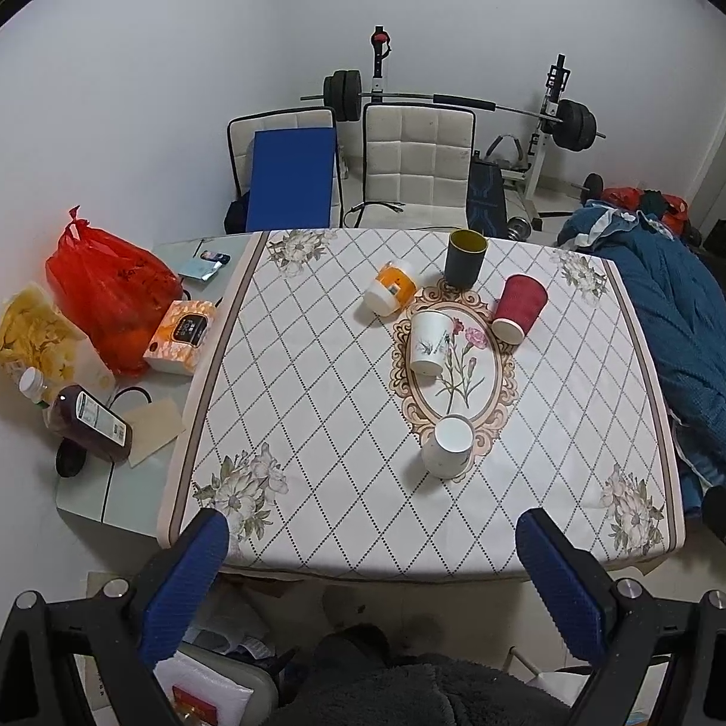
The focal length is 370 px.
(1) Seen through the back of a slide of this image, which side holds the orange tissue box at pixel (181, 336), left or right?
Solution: right
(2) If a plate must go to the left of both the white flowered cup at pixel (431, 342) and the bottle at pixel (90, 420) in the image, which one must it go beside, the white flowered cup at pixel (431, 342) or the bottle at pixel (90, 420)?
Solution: the bottle
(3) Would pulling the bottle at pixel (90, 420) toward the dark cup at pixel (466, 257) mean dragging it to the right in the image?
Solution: yes
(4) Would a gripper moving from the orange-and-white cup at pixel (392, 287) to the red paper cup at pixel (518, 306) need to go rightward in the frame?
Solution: yes
